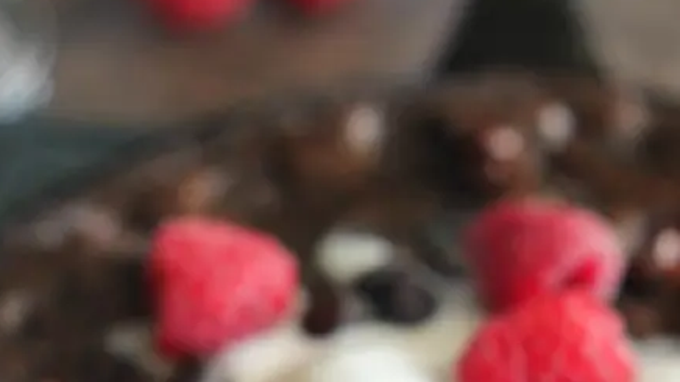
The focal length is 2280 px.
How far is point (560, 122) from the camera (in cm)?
37.0
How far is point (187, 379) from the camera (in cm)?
34.2
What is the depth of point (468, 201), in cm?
37.1
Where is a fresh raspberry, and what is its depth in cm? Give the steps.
Location: (549, 356)
Opposite edges: (459, 365), (629, 348)
Size in the image = sqrt((629 - 459)**2 + (365 - 348)**2) = 171 px
Physical size ~ 2.5 cm
Depth = focal length * physical size / size in the image = 2280 * 2.5 / 171 = 33.3 cm
